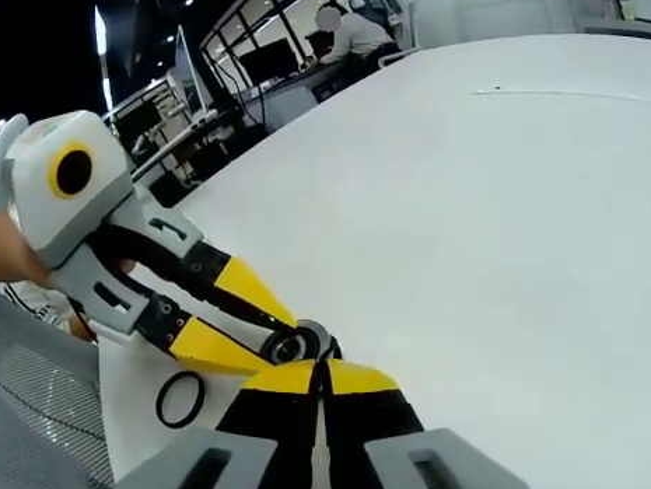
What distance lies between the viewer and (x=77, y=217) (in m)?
0.111

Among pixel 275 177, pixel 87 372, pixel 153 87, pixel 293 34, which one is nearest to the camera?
pixel 87 372

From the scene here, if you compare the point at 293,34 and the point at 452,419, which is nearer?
the point at 452,419

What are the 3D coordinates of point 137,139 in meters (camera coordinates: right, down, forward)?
(-2.267, -1.233, 2.893)

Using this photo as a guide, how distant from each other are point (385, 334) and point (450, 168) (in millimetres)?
162

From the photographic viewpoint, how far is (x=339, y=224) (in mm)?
240

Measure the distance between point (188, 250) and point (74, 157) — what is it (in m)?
0.080

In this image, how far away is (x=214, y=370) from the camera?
12.3 cm

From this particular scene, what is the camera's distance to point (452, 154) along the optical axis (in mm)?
249

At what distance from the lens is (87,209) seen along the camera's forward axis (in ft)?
0.381

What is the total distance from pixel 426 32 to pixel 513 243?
211.5cm

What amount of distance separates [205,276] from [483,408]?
0.469 feet

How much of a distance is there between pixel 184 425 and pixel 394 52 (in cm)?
214.9

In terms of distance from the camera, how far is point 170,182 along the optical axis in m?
3.220

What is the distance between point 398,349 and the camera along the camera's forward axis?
0.135 m

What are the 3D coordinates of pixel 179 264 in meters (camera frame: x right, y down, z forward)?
(-0.077, 0.012, 0.144)

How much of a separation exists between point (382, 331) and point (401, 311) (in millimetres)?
15

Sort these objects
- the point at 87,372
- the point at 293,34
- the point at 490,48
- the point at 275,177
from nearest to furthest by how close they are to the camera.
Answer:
the point at 87,372, the point at 275,177, the point at 490,48, the point at 293,34

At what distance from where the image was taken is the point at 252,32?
11.780 ft

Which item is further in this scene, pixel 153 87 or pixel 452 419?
pixel 153 87

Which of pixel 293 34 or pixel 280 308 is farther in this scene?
pixel 293 34

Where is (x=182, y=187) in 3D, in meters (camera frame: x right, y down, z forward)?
(-1.758, -0.686, 3.300)

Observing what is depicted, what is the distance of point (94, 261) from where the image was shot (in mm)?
123
